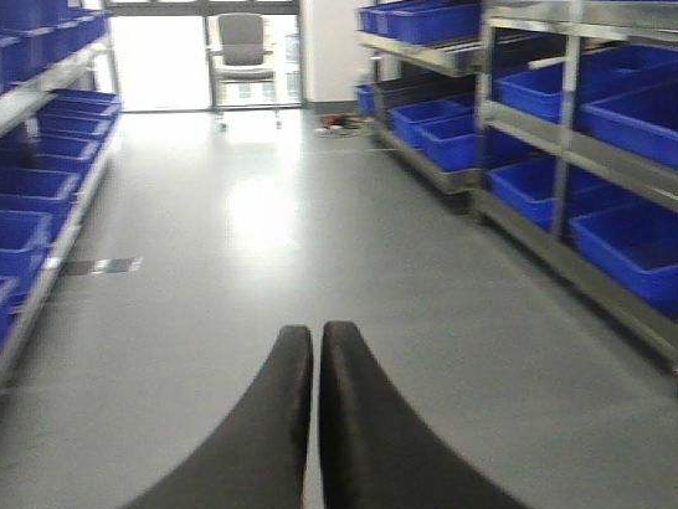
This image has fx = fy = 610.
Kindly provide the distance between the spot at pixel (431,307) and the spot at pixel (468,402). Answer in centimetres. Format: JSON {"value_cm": 49.9}
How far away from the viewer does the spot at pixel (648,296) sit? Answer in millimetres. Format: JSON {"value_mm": 1711}
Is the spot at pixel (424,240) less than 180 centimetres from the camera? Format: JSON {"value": false}
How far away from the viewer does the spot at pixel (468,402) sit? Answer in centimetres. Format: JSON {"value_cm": 163.6}
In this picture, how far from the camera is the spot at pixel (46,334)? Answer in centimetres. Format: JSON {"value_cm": 197.5}
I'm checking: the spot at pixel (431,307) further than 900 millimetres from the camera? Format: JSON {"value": true}
